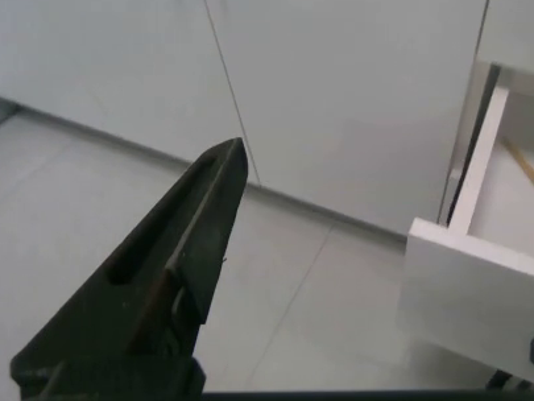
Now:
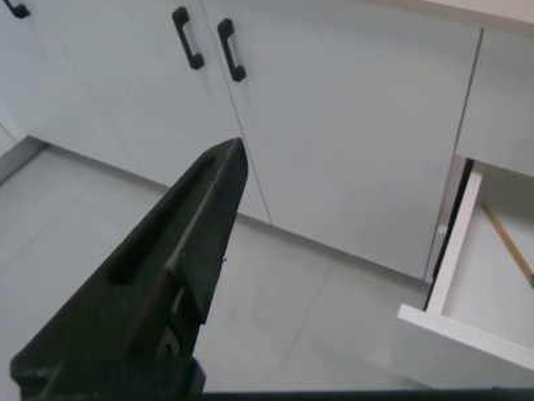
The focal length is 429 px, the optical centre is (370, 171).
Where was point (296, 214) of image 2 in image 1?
[286, 166]
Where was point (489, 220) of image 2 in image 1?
[513, 158]
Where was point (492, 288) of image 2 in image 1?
[521, 231]
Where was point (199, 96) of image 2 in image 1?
[171, 10]
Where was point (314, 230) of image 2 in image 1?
[307, 186]
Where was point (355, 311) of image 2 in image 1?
[354, 287]
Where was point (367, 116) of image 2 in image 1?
[367, 8]
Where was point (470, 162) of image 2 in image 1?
[494, 73]
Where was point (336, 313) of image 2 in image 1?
[333, 288]
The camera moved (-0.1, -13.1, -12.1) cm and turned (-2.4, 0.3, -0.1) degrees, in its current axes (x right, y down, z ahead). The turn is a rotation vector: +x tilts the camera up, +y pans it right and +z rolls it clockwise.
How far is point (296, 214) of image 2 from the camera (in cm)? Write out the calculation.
Match in image 1: (286, 166)
Lens distortion: small
Corrected for the turn = (286, 166) rotated by (2.4, -0.3, 0.1) degrees = (284, 148)
Parallax in y = 148 - 214 = -66 px
Pixels from centre = 148 - 171 = -23 px
Depth = (focal length * move down - pixels from centre * move ahead) / parallax = (429 * (-13.1) - (-23) * (-12.1)) / (-66) = (-5619.9 - 278.3) / (-66) = -5898.2 / (-66) = 89.4 cm
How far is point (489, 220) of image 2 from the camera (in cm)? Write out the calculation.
Match in image 1: (513, 158)
Lens distortion: small
Corrected for the turn = (513, 158) rotated by (2.4, -0.3, 0.1) degrees = (511, 140)
Parallax in y = 140 - 220 = -80 px
Pixels from centre = 140 - 171 = -31 px
Depth = (focal length * move down - pixels from centre * move ahead) / parallax = (429 * (-13.1) - (-31) * (-12.1)) / (-80) = (-5619.9 - 375.1) / (-80) = -5995 / (-80) = 74.9 cm
